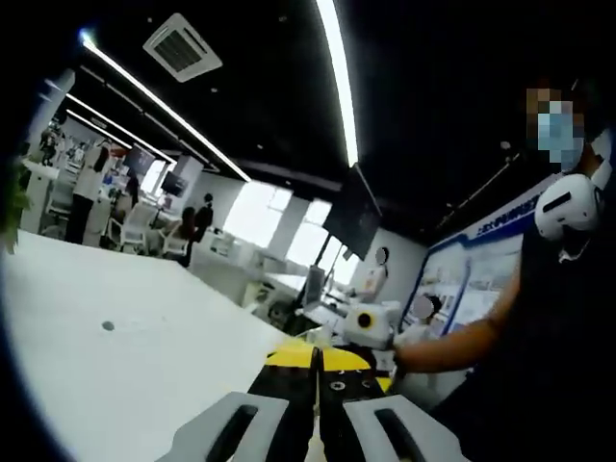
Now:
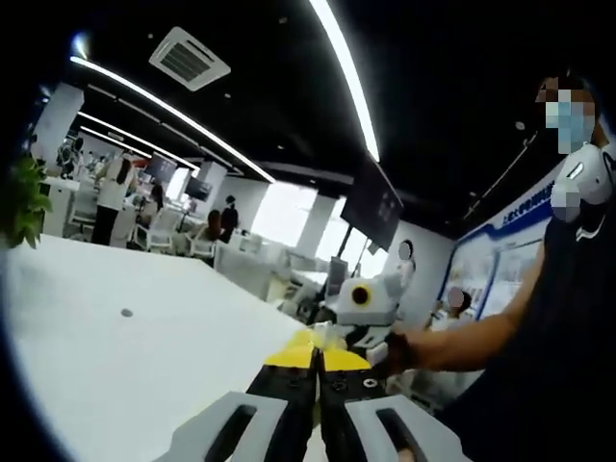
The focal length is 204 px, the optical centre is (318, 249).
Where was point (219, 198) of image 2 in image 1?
[194, 195]
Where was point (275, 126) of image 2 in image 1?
[257, 125]
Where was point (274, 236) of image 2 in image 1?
[246, 236]
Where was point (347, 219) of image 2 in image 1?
[327, 228]
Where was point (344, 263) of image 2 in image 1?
[321, 270]
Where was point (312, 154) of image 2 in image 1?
[290, 155]
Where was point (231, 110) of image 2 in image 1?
[215, 105]
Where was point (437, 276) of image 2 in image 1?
[408, 282]
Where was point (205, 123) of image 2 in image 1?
[187, 116]
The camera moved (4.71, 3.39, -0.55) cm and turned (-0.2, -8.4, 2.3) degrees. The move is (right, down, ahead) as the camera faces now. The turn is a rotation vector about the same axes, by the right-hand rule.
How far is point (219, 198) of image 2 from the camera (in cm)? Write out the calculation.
Same point in image 1: (194, 195)
Lens distortion: too large to triangulate
Depth ≈ 584.0 cm
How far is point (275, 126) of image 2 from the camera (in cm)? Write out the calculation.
Same point in image 1: (257, 125)
Lens distortion: too large to triangulate
Depth ≈ 296.6 cm
